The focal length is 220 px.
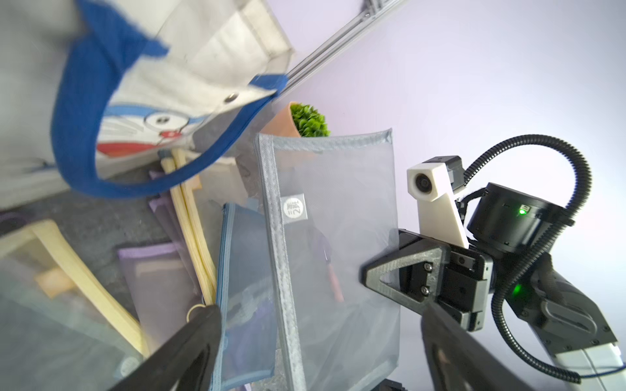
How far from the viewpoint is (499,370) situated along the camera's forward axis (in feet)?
0.200

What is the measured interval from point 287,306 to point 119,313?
0.182m

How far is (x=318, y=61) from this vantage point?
2.162ft

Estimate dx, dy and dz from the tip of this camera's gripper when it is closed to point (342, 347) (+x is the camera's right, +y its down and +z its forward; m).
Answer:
(0.023, 0.069, 0.085)

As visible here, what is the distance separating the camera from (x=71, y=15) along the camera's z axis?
8.4 cm

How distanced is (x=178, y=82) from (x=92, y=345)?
0.245 meters

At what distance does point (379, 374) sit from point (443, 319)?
166mm

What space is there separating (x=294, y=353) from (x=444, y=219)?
157 millimetres

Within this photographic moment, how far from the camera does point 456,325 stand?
78 millimetres

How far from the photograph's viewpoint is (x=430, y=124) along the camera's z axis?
58.0cm

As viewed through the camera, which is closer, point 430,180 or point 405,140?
point 430,180

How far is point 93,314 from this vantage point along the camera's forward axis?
0.670 feet

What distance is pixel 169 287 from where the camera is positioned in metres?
0.267

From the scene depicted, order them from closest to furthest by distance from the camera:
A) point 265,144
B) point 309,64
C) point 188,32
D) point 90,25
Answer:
point 90,25 → point 265,144 → point 188,32 → point 309,64

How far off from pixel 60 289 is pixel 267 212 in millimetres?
200

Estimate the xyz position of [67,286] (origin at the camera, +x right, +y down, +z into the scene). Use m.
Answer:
(-0.213, 0.076, 0.187)

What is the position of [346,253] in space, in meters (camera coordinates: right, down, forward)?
(0.026, 0.046, 0.175)

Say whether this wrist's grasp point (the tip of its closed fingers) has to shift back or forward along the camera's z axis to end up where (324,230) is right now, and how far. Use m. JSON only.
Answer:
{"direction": "forward", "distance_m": 0.068}

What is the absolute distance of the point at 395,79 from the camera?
60.1cm

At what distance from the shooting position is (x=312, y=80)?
0.687m

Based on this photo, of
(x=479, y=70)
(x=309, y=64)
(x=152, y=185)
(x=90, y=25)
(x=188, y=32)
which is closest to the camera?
(x=90, y=25)

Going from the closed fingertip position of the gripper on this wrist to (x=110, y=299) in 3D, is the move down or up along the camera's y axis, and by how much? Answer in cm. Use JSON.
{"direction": "down", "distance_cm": 4.6}

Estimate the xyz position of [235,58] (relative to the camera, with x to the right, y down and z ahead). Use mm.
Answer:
(-97, -155, 269)

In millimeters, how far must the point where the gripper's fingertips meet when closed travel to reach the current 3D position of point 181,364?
50

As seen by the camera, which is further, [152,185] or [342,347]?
[152,185]

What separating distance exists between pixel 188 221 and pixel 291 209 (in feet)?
0.691

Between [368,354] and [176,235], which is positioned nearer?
[368,354]
